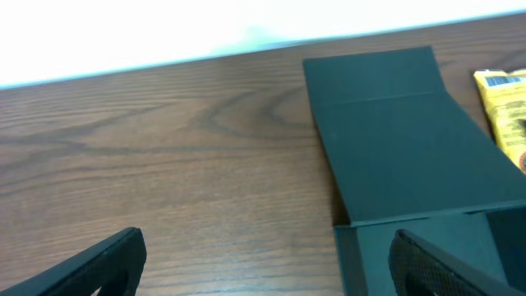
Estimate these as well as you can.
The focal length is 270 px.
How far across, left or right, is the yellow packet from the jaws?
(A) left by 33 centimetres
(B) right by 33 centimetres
B
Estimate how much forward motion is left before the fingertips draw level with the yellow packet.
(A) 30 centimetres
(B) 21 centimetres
A
